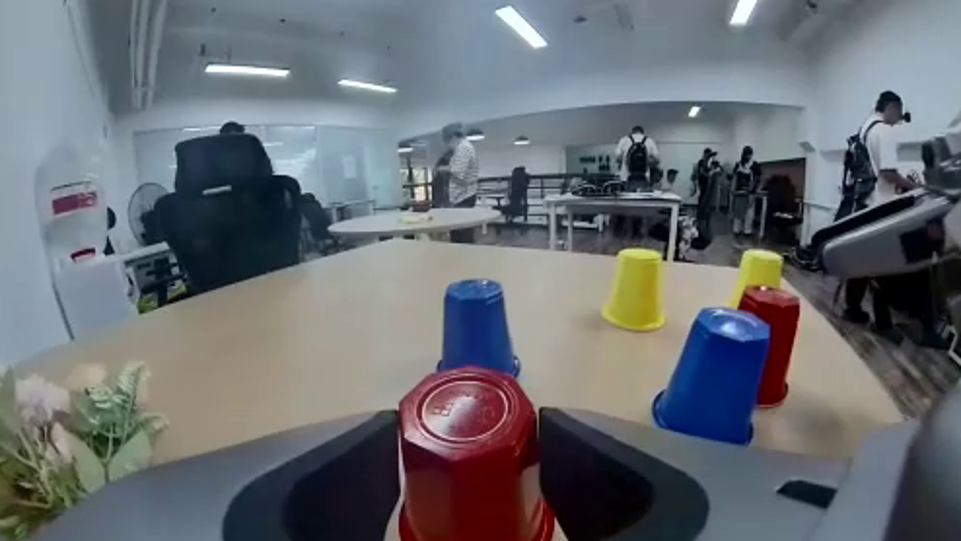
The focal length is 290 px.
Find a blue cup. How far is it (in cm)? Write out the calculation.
Pixel: (473, 324)
Edges: (444, 322), (506, 327)
Size in pixels = sqrt((506 - 444)^2 + (327 - 322)^2) = 62 px
True size: about 4.8 cm
Distance = focal length * true size / size in pixels = 290 * 4.8 / 62 = 22.5 cm
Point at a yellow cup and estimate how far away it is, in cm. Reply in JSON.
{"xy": [633, 306], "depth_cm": 29.4}
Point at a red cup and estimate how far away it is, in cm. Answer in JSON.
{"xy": [473, 516], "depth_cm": 8.7}
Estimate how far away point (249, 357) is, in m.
0.278
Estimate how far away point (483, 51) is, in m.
4.767
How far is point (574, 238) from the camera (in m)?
4.410
